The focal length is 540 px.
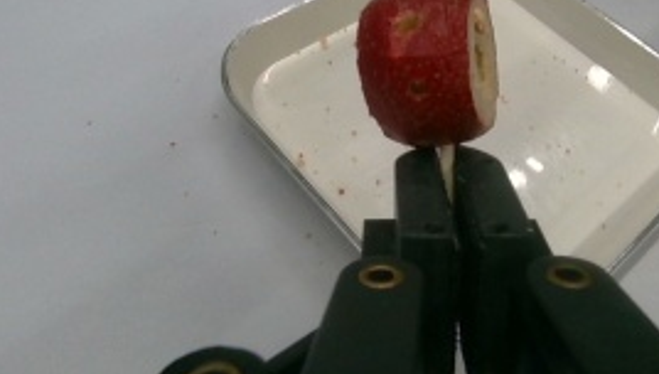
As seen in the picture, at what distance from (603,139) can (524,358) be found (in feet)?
0.512

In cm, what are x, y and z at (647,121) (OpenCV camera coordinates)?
(13.0, -2.6, 20.3)

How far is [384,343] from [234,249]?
124mm

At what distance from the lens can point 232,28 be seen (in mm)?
230

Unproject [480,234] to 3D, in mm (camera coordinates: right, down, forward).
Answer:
(22, 7, 75)

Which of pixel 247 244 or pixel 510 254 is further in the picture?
pixel 247 244

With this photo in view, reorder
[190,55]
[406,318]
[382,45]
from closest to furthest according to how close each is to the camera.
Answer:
[406,318], [382,45], [190,55]

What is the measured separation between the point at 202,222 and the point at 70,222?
42 millimetres

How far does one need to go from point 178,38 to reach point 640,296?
0.201 meters

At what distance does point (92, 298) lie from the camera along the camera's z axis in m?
0.170

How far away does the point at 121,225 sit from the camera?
18.3 centimetres

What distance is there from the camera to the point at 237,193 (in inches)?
7.43

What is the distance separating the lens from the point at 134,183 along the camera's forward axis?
19.1 cm

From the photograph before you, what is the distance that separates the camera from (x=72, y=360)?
161 mm

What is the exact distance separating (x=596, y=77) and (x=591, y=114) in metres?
0.022

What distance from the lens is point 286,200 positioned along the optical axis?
0.187m

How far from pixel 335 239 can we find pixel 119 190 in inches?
2.96

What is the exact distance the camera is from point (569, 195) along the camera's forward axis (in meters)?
0.186

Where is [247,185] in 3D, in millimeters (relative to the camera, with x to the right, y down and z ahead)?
(-28, -1, 190)

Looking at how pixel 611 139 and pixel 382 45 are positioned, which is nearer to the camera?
pixel 382 45

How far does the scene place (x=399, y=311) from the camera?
0.064 m

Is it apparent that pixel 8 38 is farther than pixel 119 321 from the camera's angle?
Yes

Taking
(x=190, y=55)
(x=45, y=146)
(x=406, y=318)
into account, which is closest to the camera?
(x=406, y=318)
